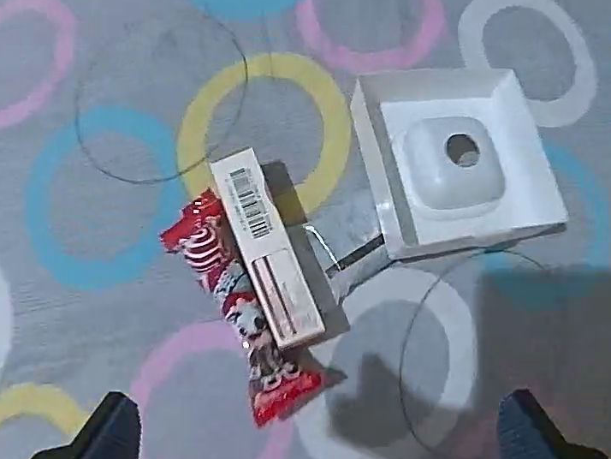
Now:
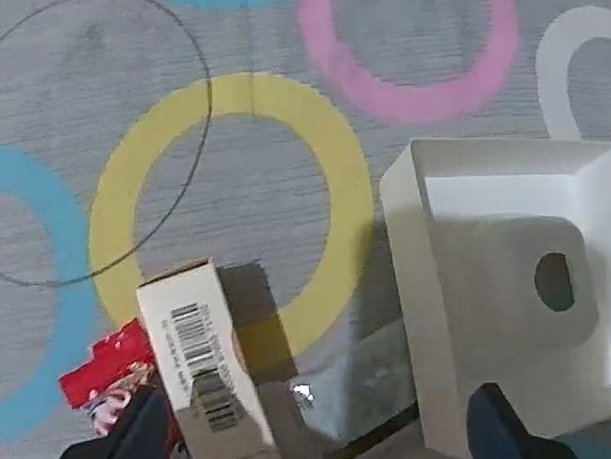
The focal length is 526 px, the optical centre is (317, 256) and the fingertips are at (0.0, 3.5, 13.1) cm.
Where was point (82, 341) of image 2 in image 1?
[175, 210]
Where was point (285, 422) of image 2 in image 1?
[300, 246]
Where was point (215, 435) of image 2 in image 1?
[256, 240]
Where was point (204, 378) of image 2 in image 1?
[250, 208]
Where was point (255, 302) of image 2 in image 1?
[280, 183]
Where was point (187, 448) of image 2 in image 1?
[241, 255]
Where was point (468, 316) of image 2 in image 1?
[409, 182]
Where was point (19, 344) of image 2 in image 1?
[133, 218]
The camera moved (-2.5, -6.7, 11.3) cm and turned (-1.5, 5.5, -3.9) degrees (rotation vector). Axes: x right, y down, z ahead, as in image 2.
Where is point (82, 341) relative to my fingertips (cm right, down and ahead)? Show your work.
Same point in image 1: (175, 210)
Lens distortion: large, but it mostly cancels out here
Corrected for the turn = (175, 210) rotated by (1.5, -5.5, 3.9) degrees = (123, 183)
Shift in y = 183 - 341 = -158 px
Pixels from centre = 183 - 256 = -73 px
Depth = (focal length · move down - pixels from centre · move ahead) / shift = (526 · (-6.7) - (-73) · 11.3) / (-158) = (-3524.2 - (-824.9)) / (-158) = -2699.3 / (-158) = 17.1 cm
Right of the camera ≈ -8.3 cm
Down from the camera ≈ 3.0 cm
From the fingertips = (right, down, depth) - fingertips = (-8.3, 3.0, 17.1) - (0.0, 3.5, 13.1) = (-8.3, -0.5, 4.0) cm
Between the fingers? no
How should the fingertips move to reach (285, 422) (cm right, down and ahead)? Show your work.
Same point in image 1: (300, 246)
Lens distortion: small
Corrected for the turn = (300, 246) rotated by (1.5, -5.5, 3.9) degrees = (250, 229)
Shift in y = 229 - 422 = -193 px
Pixels from centre = 229 - 256 = -27 px
Depth = (focal length · move down - pixels from centre · move ahead) / shift = (526 · (-6.7) - (-27) · 11.3) / (-193) = (-3524.2 - (-305.1)) / (-193) = -3219.1 / (-193) = 16.7 cm
Right of the camera ≈ -1.1 cm
Down from the camera ≈ 5.5 cm
From the fingertips = (right, down, depth) - fingertips = (-1.1, 5.5, 16.7) - (0.0, 3.5, 13.1) = (-1.1, 2.0, 3.6) cm
Between the fingers? no
